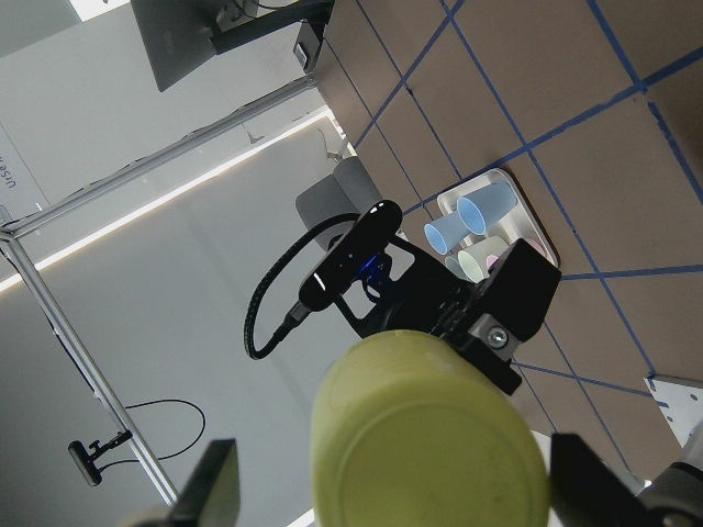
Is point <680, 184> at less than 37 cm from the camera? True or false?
false
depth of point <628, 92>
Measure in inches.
23.4
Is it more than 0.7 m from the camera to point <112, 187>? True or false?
true
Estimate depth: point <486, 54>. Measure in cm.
77.4
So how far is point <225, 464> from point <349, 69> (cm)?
120.7
